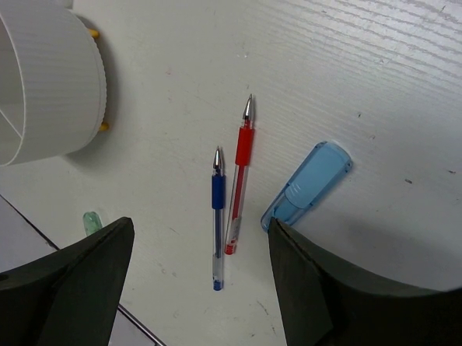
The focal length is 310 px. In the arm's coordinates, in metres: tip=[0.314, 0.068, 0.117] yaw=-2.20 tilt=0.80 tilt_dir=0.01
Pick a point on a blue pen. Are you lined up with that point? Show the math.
Blue pen: at (217, 179)
Where the gripper would land if lowered vertically: (278, 181)
Error right in the picture ≈ -0.050 m
Error up in the picture ≈ -0.003 m
Picture right, in the arm's axes = (cos(yaw), sin(yaw)) = (cos(-2.20), sin(-2.20)) = (-0.589, -0.808)
Picture up, in the arm's axes = (-sin(yaw), cos(yaw)) = (0.808, -0.589)
Move = error right × picture right + error up × picture up = -0.050 × (-0.589, -0.808) + (-0.003) × (0.808, -0.589) = (0.027, 0.042) m
Goal = tip + move = (0.314, 0.068) + (0.027, 0.042) = (0.341, 0.110) m
Length of the move = √(0.027² + 0.042²) = 0.050 m
Lined up (within 0.02 m)? 0.050 ≥ 0.02, so no
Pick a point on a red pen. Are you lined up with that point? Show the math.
Red pen: at (246, 131)
Where the gripper would land if lowered vertically: (278, 181)
Error right in the picture ≈ -0.023 m
Error up in the picture ≈ 0.037 m
Picture right, in the arm's axes = (cos(yaw), sin(yaw)) = (cos(-2.20), sin(-2.20)) = (-0.589, -0.808)
Picture up, in the arm's axes = (-sin(yaw), cos(yaw)) = (0.808, -0.589)
Move = error right × picture right + error up × picture up = -0.023 × (-0.589, -0.808) + 0.037 × (0.808, -0.589) = (0.043, -0.003) m
Goal = tip + move = (0.314, 0.068) + (0.043, -0.003) = (0.357, 0.065) m
Length of the move = √(0.043² + (-0.003)²) = 0.043 m
Lined up (within 0.02 m)? 0.043 ≥ 0.02, so no
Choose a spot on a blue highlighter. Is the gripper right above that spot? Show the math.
Blue highlighter: at (327, 162)
Where the gripper would land if lowered vertically: (278, 181)
Error right in the picture ≈ 0.038 m
Error up in the picture ≈ 0.020 m
Picture right, in the arm's axes = (cos(yaw), sin(yaw)) = (cos(-2.20), sin(-2.20)) = (-0.589, -0.808)
Picture up, in the arm's axes = (-sin(yaw), cos(yaw)) = (0.808, -0.589)
Move = error right × picture right + error up × picture up = 0.038 × (-0.589, -0.808) + 0.020 × (0.808, -0.589) = (-0.006, -0.042) m
Goal = tip + move = (0.314, 0.068) + (-0.006, -0.042) = (0.308, 0.026) m
Length of the move = √((-0.006)² + (-0.042)²) = 0.042 m
Lined up (within 0.02 m)? 0.042 ≥ 0.02, so no
